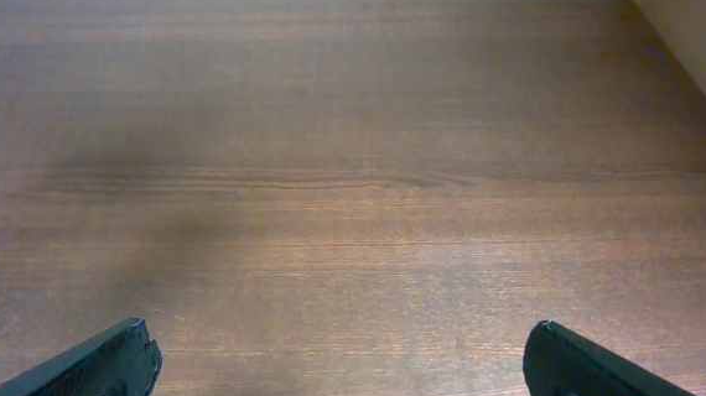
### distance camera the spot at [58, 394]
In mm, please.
Approx. 63 millimetres.

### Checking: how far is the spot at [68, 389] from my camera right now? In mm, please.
Approx. 65 millimetres.

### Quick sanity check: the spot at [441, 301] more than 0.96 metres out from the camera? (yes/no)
No.

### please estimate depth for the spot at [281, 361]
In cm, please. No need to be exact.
Approx. 36 centimetres.

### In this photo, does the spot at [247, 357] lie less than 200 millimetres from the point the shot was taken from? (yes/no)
No.

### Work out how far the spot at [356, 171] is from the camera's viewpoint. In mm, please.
Approx. 476 millimetres.

